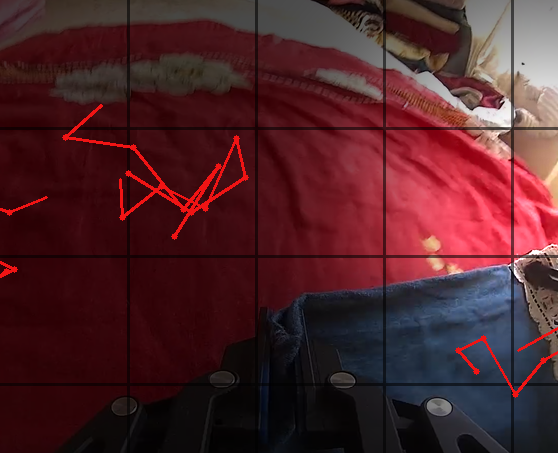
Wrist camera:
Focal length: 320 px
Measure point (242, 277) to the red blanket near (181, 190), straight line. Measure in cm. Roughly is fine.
7
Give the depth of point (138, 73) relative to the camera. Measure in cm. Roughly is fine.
28
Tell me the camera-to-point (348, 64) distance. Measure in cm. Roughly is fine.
47
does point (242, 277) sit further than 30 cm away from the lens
Nope
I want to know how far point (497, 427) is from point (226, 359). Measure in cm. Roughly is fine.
16
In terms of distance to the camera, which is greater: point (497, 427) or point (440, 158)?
point (440, 158)
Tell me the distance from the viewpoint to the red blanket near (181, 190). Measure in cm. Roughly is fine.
18
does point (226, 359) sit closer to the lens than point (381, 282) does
Yep
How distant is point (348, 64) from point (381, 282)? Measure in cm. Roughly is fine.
43
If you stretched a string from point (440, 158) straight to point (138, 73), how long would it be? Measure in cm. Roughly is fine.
35
